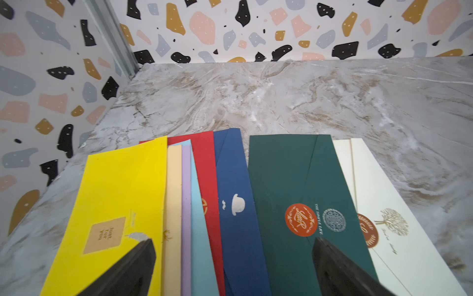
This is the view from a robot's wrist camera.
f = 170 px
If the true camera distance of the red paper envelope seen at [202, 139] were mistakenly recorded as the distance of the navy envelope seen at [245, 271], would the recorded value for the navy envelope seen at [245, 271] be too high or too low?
too high
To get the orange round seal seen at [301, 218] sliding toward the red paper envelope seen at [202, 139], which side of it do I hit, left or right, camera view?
right
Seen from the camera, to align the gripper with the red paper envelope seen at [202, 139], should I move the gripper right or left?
left
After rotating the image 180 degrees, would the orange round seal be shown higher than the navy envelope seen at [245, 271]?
no
